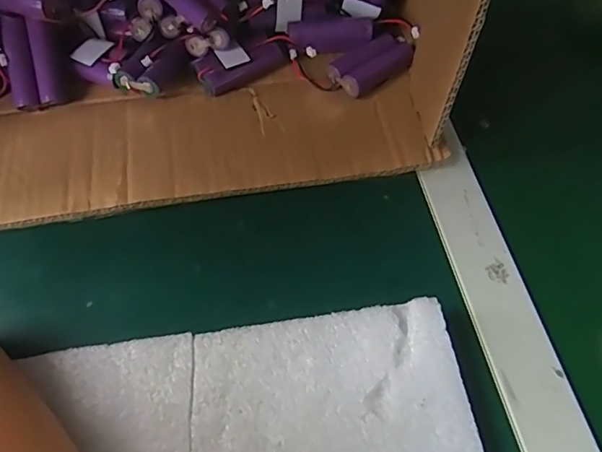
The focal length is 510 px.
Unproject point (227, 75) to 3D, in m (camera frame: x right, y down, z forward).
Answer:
(-0.056, -0.115, 0.389)

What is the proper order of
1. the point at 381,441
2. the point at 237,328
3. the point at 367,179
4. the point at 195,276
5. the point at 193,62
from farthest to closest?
the point at 193,62
the point at 367,179
the point at 195,276
the point at 237,328
the point at 381,441

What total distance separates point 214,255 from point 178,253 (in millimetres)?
23

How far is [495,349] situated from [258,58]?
0.27 metres

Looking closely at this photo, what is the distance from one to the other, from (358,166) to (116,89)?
19.7 cm

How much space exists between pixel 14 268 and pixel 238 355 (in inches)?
6.12

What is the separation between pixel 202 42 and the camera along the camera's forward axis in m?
0.39

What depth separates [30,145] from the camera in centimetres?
36.6

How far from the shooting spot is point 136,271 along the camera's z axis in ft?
1.05

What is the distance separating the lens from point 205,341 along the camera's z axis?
0.28m

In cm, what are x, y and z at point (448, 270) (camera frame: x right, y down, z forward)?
(9.4, 2.8, 32.4)

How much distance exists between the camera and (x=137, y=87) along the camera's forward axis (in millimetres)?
380

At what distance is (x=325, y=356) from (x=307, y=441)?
4.4 cm

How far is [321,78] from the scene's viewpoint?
1.320 ft

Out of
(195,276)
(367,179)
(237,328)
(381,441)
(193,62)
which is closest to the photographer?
(381,441)

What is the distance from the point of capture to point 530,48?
23.94 inches

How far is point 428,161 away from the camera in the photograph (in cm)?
36.2

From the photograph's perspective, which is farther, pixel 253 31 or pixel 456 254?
pixel 253 31

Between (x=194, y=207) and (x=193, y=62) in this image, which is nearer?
(x=194, y=207)

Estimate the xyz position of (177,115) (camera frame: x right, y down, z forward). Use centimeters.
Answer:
(-9.2, -8.2, 38.1)

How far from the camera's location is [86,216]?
0.34 meters

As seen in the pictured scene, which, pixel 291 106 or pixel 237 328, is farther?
pixel 291 106

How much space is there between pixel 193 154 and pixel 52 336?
0.15 m
